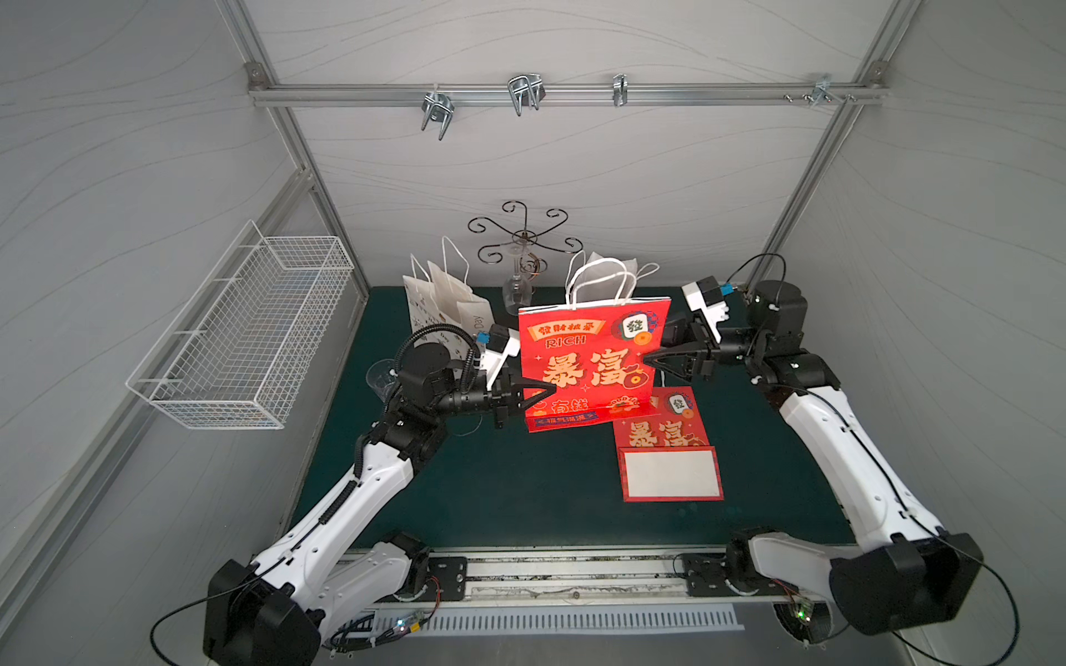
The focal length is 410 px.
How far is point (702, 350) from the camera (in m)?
0.567
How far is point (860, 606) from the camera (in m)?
0.426
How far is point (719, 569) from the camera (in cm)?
75.6
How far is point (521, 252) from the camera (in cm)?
86.4
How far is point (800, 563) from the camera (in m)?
0.546
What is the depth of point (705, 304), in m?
0.563
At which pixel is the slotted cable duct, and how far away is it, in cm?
(488, 620), 71.3 cm
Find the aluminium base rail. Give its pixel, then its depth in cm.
(672, 578), 76.1 cm
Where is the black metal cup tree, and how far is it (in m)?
(524, 241), 0.889 m
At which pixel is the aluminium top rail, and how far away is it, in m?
(260, 94), 0.783 m
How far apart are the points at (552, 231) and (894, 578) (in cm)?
77.0
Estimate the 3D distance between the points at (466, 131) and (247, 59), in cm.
41.5
